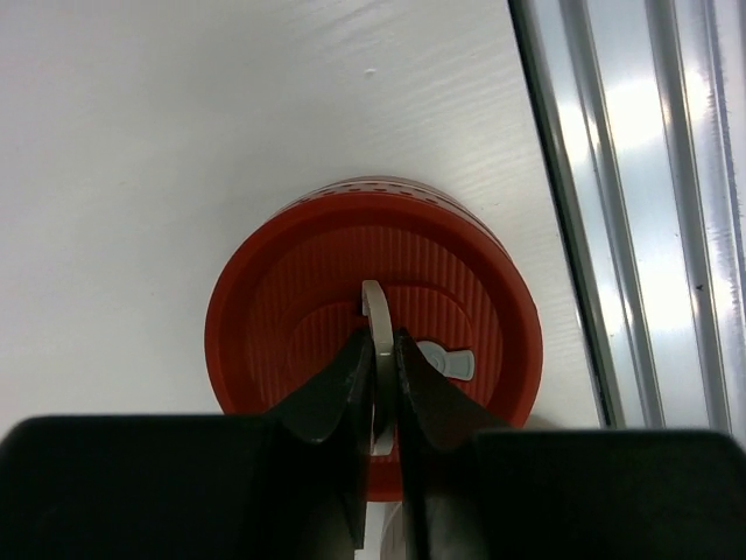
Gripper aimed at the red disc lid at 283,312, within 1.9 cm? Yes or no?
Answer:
No
